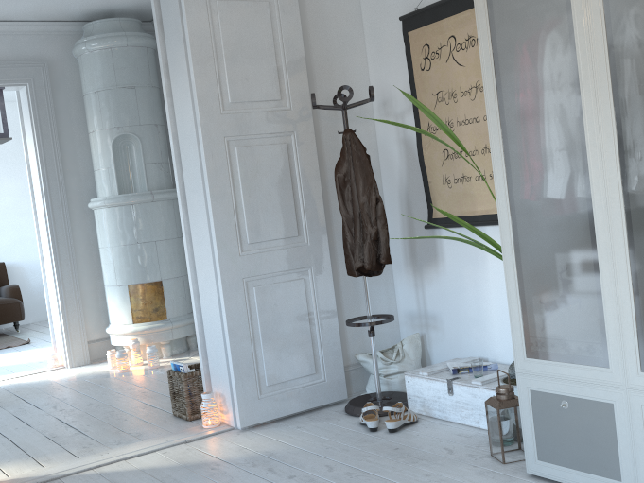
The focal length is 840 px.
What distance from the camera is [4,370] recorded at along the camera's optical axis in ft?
23.3

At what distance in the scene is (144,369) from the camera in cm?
632

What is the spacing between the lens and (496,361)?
4.25m

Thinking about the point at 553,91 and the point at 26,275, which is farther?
the point at 26,275

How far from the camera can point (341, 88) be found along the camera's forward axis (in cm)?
415

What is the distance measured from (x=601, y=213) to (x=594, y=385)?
581mm

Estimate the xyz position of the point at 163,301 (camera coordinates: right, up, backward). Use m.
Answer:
(-1.26, -0.48, -6.63)

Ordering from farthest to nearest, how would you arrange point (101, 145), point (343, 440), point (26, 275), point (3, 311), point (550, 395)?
point (26, 275) > point (3, 311) > point (101, 145) > point (343, 440) > point (550, 395)

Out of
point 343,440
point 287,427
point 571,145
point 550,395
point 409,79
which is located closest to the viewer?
point 550,395

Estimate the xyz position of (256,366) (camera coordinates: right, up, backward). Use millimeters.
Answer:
(-334, -638, -4272)

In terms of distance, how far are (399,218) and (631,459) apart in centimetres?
225

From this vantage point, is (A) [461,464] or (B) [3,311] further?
(B) [3,311]

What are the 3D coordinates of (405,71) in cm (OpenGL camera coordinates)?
(45, 92, -454)

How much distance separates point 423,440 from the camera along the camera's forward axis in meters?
3.72

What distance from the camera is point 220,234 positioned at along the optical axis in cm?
417

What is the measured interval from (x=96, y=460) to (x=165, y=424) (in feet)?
2.07

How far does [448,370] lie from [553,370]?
1.21m

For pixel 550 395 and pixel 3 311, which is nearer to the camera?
pixel 550 395

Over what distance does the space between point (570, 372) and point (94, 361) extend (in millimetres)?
4903

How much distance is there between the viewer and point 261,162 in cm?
431

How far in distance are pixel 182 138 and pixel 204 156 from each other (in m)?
0.29

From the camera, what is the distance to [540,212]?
5.48 meters

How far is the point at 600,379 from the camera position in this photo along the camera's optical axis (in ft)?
9.18
